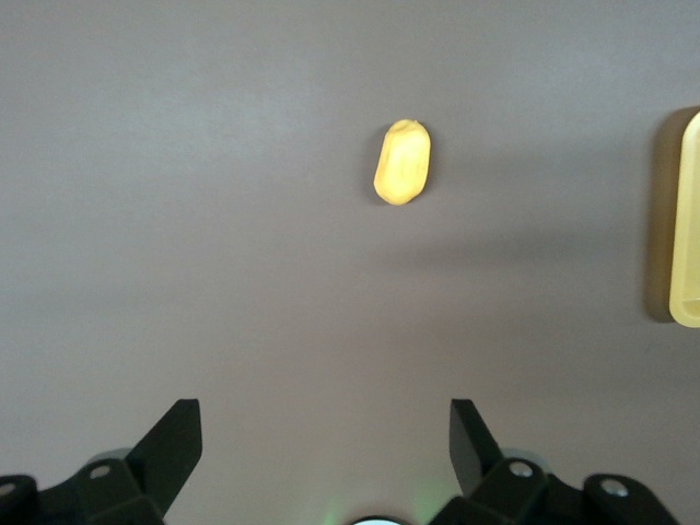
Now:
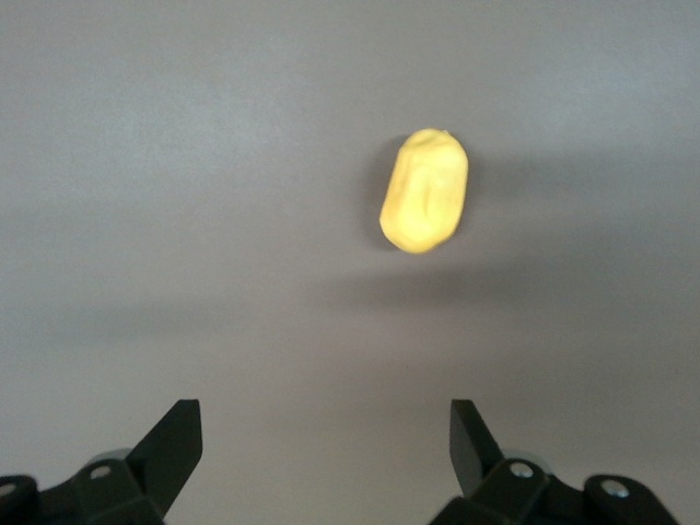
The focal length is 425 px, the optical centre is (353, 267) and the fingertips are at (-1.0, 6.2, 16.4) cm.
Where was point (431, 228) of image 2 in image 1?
[407, 186]
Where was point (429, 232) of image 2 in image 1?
[406, 189]
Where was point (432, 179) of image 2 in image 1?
[406, 154]
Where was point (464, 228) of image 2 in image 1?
[431, 186]
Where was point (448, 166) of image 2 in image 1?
[417, 145]
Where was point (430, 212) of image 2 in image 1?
[406, 175]
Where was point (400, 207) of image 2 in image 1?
[386, 173]
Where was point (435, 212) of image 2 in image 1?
[409, 176]
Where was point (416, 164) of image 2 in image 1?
[395, 144]
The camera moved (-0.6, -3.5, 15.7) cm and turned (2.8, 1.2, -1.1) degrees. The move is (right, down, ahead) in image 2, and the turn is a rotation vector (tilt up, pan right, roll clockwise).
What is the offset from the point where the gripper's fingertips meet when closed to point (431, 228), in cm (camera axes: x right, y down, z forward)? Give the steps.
Match in image 1: (407, 186)
Lens distortion: small
Corrected for the turn = (407, 186) rotated by (-2.8, -1.2, 1.1) degrees = (399, 208)
Disparity in x = 399 - 431 = -32 px
Pixels from centre = 399 - 353 = 46 px
Depth = (focal length * move right - pixels from centre * move ahead) / disparity = (425 * (-0.6) - 46 * 15.7) / (-32) = (-255 - 722.2) / (-32) = -977.2 / (-32) = 30.5 cm
Right of the camera = (x - centre x) * depth / focal length = (431 - 353) * 30.5 / 425 = 5.6 cm
Down from the camera = (y - centre y) * depth / focal length = (228 - 267) * 30.5 / 425 = -2.8 cm
From the fingertips = (right, down, depth) - fingertips = (5.6, -2.8, 30.5) - (-1.0, 6.2, 16.4) = (6.6, -9.0, 14.1) cm
Between the fingers? no
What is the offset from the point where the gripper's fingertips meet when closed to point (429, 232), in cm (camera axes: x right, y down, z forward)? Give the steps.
Match in image 1: (406, 189)
Lens distortion: small
Corrected for the turn = (406, 189) rotated by (-2.8, -1.2, 1.1) degrees = (398, 211)
Disparity in x = 398 - 429 = -31 px
Pixels from centre = 398 - 353 = 45 px
Depth = (focal length * move right - pixels from centre * move ahead) / disparity = (425 * (-0.6) - 45 * 15.7) / (-31) = (-255 - 706.5) / (-31) = -961.5 / (-31) = 31.0 cm
Right of the camera = (x - centre x) * depth / focal length = (429 - 353) * 31.0 / 425 = 5.5 cm
Down from the camera = (y - centre y) * depth / focal length = (232 - 267) * 31.0 / 425 = -2.6 cm
From the fingertips = (right, down, depth) - fingertips = (5.5, -2.6, 31.0) - (-1.0, 6.2, 16.4) = (6.5, -8.8, 14.6) cm
Between the fingers? no
